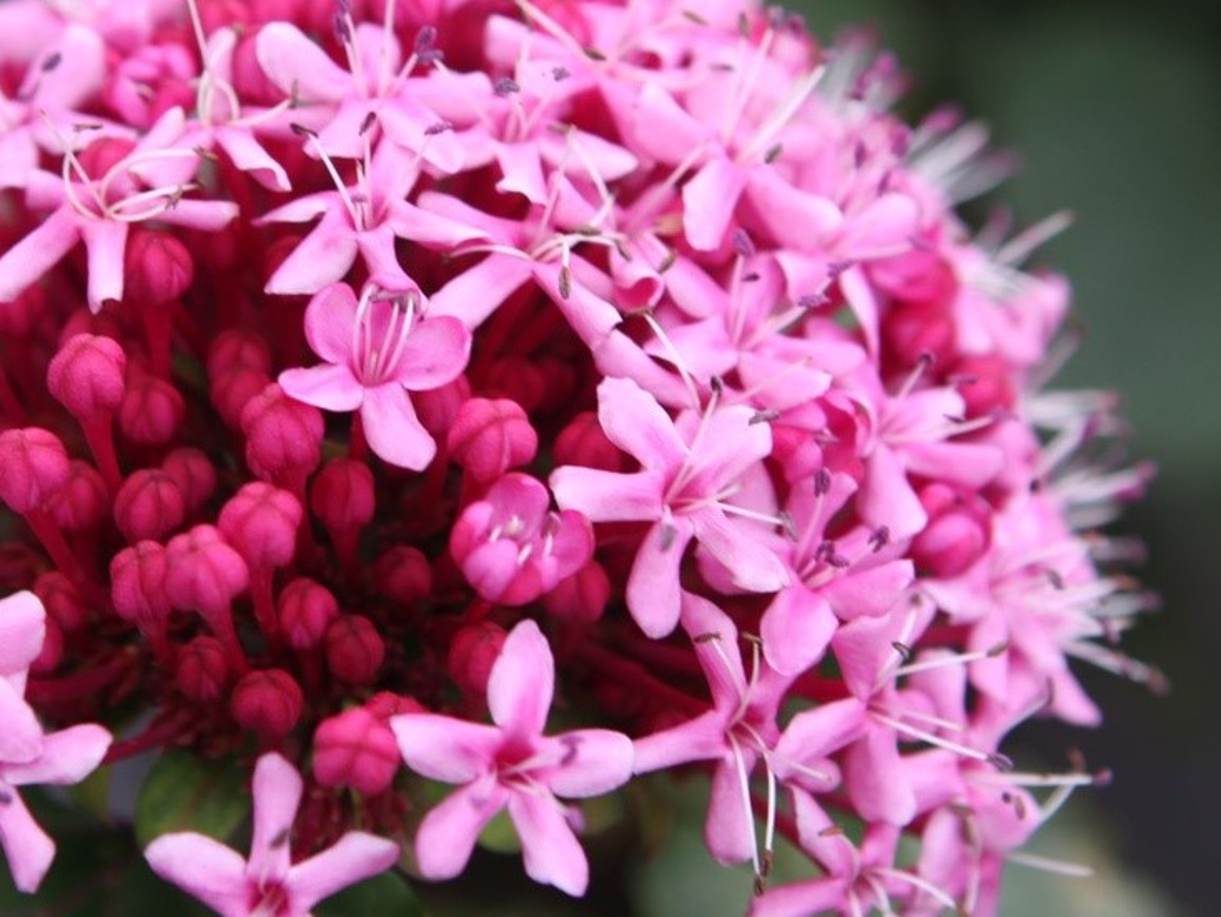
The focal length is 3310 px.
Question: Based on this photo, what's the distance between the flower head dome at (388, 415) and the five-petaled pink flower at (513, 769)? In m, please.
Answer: Close to 0.025 m.

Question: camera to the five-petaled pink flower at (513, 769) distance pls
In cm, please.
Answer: About 21.7 cm.

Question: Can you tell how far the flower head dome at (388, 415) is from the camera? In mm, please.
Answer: 222 mm.

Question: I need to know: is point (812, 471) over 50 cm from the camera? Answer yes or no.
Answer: No.

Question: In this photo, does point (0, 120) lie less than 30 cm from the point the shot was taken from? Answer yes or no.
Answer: Yes.

